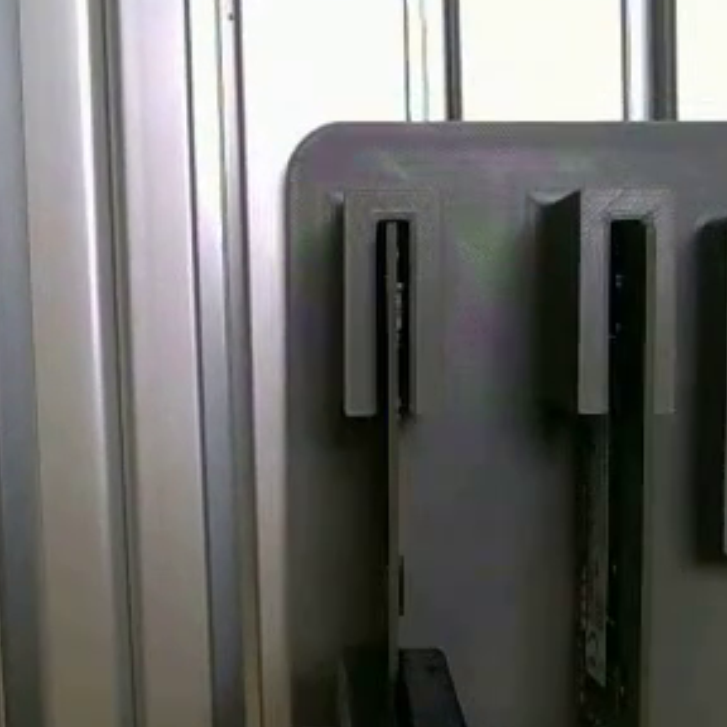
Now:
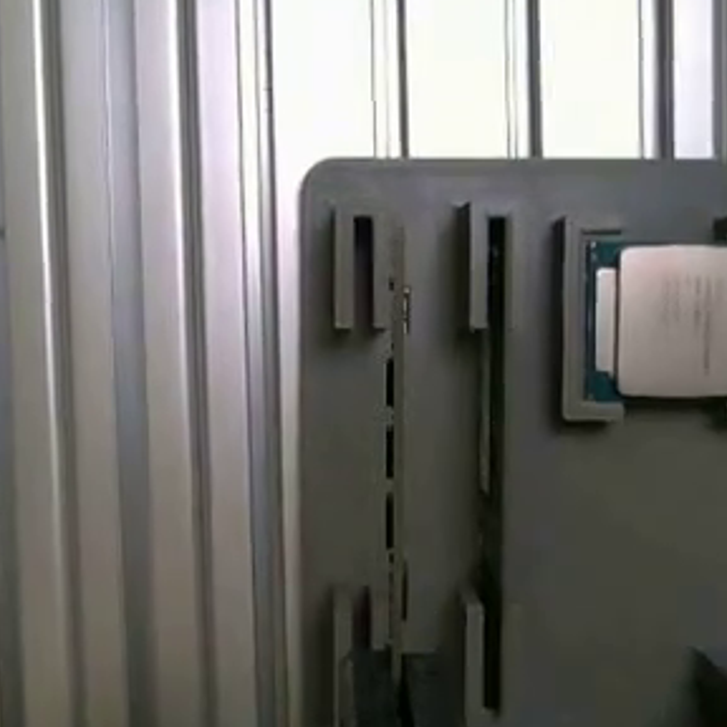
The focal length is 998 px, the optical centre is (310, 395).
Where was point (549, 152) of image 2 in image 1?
[688, 106]
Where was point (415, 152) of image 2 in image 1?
[471, 104]
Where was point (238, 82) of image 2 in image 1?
out of view
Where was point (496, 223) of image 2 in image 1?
[622, 234]
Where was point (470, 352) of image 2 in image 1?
[570, 436]
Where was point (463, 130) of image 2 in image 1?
[550, 73]
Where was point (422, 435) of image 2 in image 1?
[486, 573]
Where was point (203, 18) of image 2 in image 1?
out of view
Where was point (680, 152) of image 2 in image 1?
out of view
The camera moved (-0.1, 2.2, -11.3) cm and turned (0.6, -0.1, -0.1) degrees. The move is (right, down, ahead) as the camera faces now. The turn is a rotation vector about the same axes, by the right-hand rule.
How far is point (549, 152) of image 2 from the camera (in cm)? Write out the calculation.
Same point in image 1: (688, 106)
Lens distortion: small
Without the rotation = (688, 106) rotated by (-0.6, 0.1, 0.1) degrees = (689, 118)
Shift in x = 689 - 549 = 140 px
Pixels from centre = 689 - 310 = 379 px
Depth = (focal length × move right - pixels from centre × move ahead) / shift = (998 × (-0.1) - 379 × (-11.3)) / 140 = (-99.8 - (-4282.7)) / 140 = 4182.9 / 140 = 29.9 cm
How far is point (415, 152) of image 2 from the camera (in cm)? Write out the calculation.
Same point in image 1: (471, 104)
Lens distortion: small
Without the rotation = (471, 104) rotated by (-0.6, 0.1, 0.1) degrees = (473, 116)
Shift in x = 473 - 415 = 58 px
Pixels from centre = 473 - 310 = 163 px
Depth = (focal length × move right - pixels from centre × move ahead) / shift = (998 × (-0.1) - 163 × (-11.3)) / 58 = (-99.8 - (-1841.9)) / 58 = 1742.1 / 58 = 30.0 cm
